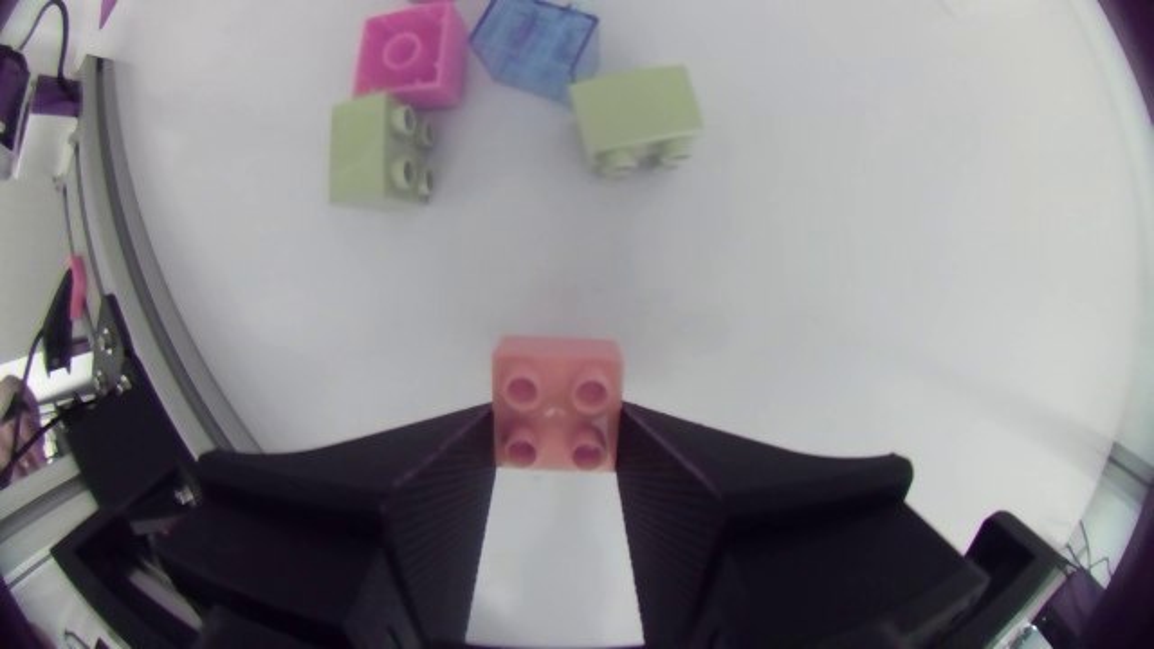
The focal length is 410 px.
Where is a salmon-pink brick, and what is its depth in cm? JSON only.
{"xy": [561, 401], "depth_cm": 9.3}
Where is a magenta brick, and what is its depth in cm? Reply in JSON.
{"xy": [413, 51], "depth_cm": 10.8}
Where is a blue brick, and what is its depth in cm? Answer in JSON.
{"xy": [538, 36], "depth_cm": 9.3}
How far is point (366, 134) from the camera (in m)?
0.099
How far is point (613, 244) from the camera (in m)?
0.128
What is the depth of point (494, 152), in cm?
12.7
